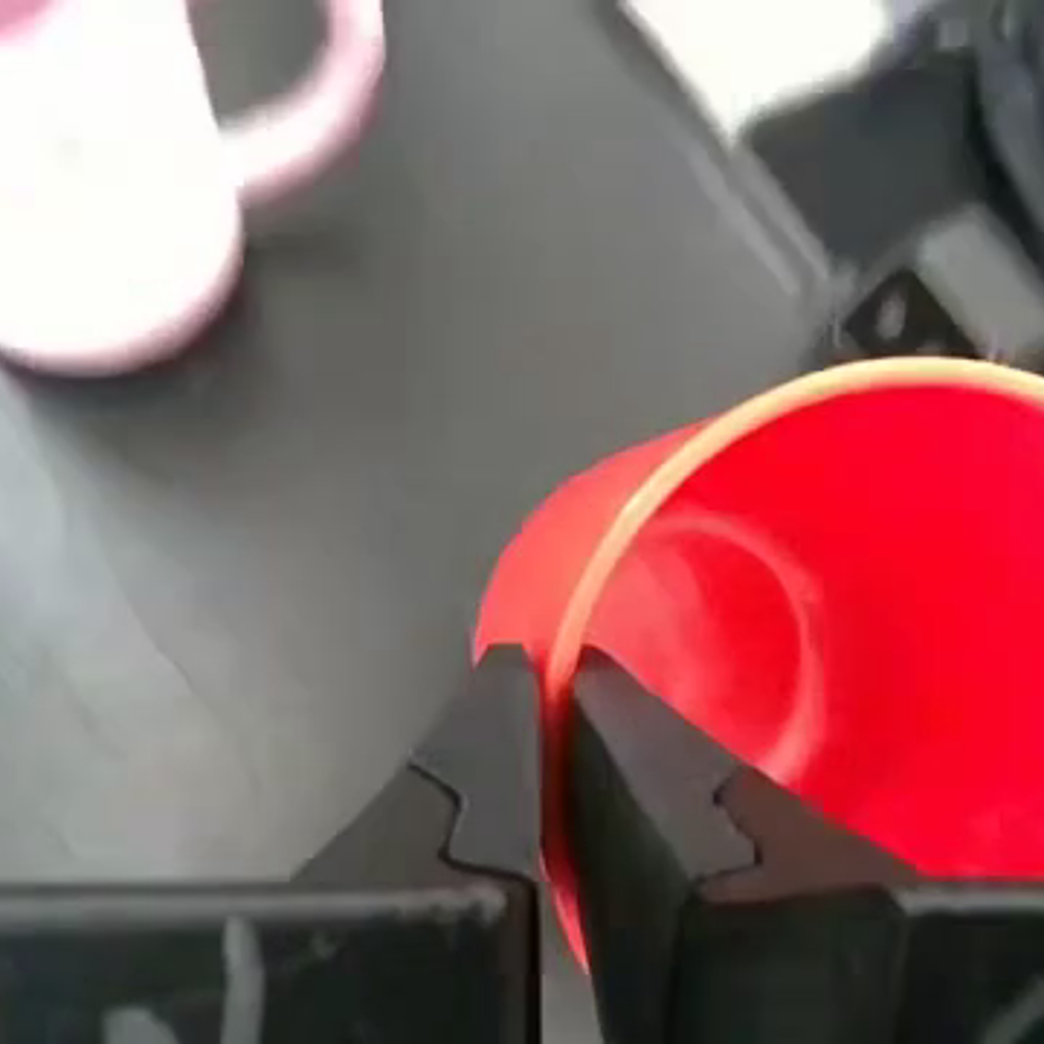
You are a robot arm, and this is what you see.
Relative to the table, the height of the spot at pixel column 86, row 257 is 5 centimeters.
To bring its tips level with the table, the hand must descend 14 centimeters.
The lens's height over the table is 25 centimeters.
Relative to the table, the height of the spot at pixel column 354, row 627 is 0 centimeters.
